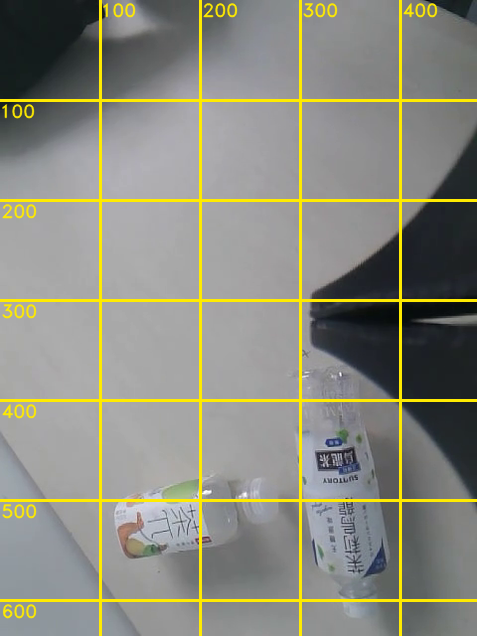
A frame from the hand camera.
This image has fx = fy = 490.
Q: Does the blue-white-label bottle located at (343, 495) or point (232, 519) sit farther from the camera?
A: point (232, 519)
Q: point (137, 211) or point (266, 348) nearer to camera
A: point (266, 348)
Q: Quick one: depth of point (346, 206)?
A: around 46.9 cm
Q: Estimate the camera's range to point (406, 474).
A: around 43.8 cm
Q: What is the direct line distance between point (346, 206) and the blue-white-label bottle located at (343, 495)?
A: around 26.1 cm
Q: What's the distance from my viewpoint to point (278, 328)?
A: around 49.8 cm
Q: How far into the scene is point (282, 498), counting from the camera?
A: around 49.3 cm
